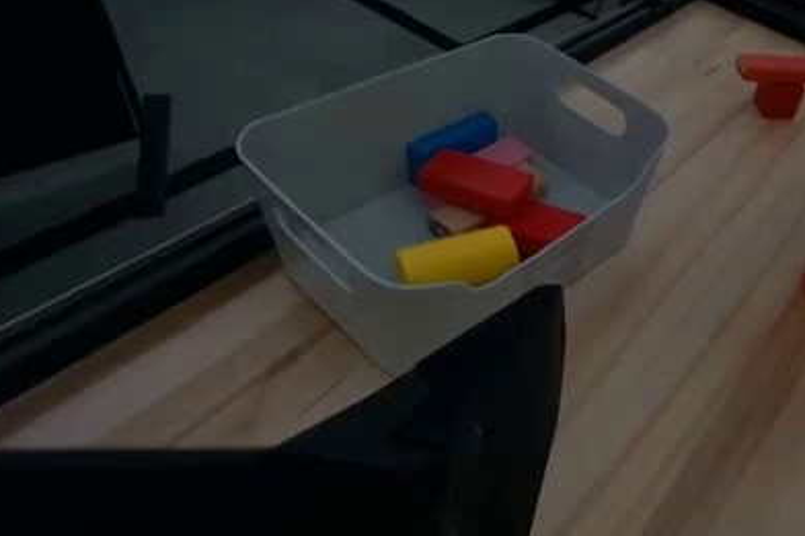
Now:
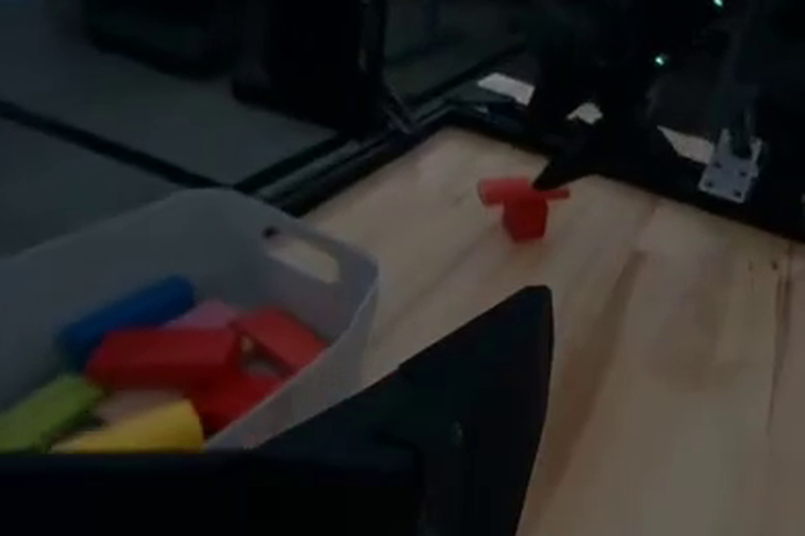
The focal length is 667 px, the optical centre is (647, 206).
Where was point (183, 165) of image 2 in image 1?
[427, 21]
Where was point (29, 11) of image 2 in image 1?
out of view
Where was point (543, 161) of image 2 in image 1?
[792, 43]
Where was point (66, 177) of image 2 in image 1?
[339, 24]
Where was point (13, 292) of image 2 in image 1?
[379, 107]
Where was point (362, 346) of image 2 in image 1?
[643, 197]
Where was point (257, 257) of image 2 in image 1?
[552, 103]
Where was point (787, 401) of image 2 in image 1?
out of view
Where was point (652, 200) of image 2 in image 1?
out of view
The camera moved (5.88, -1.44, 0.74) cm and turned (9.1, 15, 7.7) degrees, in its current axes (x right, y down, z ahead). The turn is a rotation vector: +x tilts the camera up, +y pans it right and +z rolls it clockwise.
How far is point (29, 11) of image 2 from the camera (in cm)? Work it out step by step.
Match in image 1: out of view, so can't triangulate
Estimated depth: about 266.4 cm
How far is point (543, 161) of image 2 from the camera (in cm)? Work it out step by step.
Match in image 1: (792, 43)
Lens distortion: small
Corrected for the turn = (792, 43) rotated by (-9.1, -15, -7.7) degrees = (599, 149)
Disparity in x = 599 - 543 = 56 px
Pixels from centre = 599 - 647 = -48 px
Depth = (focal length * move right - pixels from centre * move ahead) / disparity = (667 * 5.88 - (-48) * 0.74) / 56 = (3921.96 - (-35.52)) / 56 = 3957.48 / 56 = 70.7 cm
